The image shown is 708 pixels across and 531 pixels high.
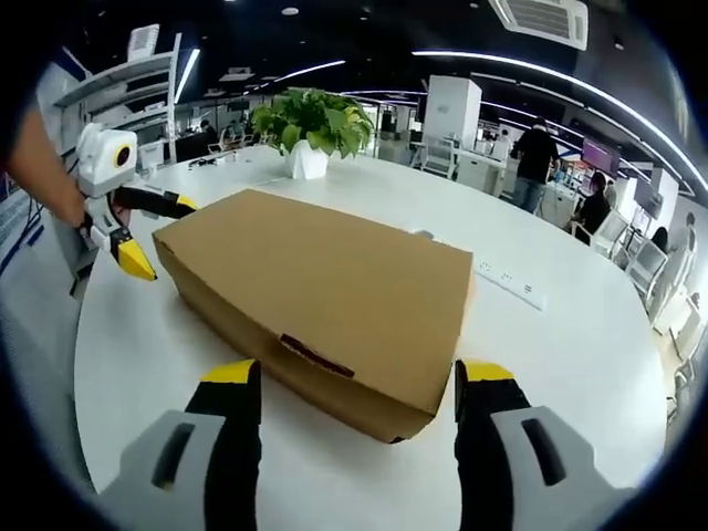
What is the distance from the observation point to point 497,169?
244.7 centimetres

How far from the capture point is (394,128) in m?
5.257

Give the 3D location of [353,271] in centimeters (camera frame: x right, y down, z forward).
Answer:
(-0.1, 0.7, 15.1)

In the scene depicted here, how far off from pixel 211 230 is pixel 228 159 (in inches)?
42.77

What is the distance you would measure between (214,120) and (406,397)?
7529mm

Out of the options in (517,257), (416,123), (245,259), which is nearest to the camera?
(245,259)

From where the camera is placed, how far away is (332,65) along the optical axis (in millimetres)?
4240

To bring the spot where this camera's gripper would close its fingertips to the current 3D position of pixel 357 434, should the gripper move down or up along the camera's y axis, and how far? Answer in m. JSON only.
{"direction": "down", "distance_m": 0.073}

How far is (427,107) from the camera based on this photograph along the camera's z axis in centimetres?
435.7

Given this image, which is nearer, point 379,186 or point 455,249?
point 455,249

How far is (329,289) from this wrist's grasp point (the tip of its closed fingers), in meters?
0.048

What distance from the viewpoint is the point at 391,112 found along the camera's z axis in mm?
5230

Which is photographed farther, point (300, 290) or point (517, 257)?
point (517, 257)

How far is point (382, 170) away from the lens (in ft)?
2.878

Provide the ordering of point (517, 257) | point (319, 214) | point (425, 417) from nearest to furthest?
point (425, 417) < point (319, 214) < point (517, 257)

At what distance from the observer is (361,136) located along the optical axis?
61.0cm

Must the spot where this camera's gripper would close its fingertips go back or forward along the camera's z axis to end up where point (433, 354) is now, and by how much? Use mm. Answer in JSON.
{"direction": "back", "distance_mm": 27}

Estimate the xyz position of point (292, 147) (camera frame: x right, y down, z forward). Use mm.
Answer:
(-157, -288, 525)

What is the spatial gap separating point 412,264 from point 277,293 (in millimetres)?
93

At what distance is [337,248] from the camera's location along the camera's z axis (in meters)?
0.175

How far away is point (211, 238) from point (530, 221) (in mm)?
823

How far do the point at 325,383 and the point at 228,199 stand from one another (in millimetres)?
252

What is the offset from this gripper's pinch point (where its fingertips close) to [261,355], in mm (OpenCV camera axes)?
(-75, 9, 14)

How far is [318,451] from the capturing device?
4.88 inches

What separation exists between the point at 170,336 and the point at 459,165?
10.522 feet

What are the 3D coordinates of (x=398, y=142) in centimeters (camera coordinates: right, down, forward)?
(101.8, -276.4, 483.8)

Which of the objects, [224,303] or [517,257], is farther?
[517,257]
